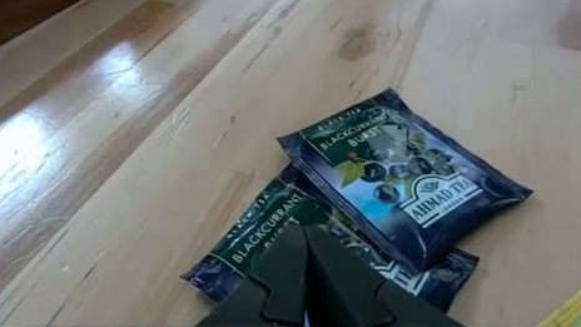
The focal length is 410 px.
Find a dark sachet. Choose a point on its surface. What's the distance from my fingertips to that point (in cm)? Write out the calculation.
Where the fingertips would meet: pixel (310, 248), depth ≈ 11.0 cm
Dark sachet: pixel (417, 191), depth ≈ 15.0 cm
Ahead = object depth - fingertip depth = 15.0 - 11.0 = 4.0 cm
Right of the fingertips ≈ 4.4 cm
Down from the fingertips ≈ -1.4 cm
Distance = √(ahead² + right² + down²) = √(4.0² + 4.4² + (-1.4)²) = 6.1 cm
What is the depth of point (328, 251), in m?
0.088
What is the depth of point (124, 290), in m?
0.138
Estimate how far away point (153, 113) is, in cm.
19.9
